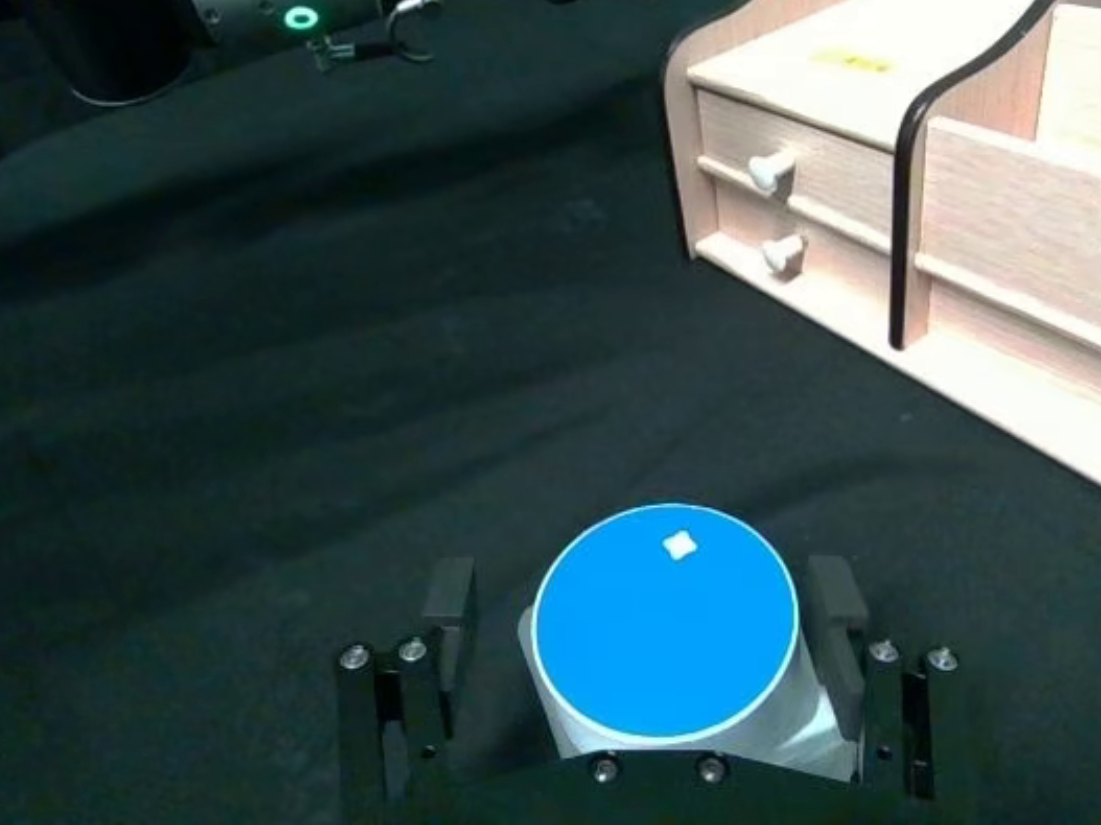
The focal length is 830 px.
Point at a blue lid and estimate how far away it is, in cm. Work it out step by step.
Position in the image: (665, 615)
Opposite edges: (533, 621), (797, 621)
Span in pixels = 797 - 533 = 264 px
Real span ~ 4.8 cm
Depth = focal length * real span / span in pixels = 830 * 4.8 / 264 = 15.1 cm
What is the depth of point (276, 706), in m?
0.225
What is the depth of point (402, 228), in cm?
43.5
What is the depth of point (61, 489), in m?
0.314
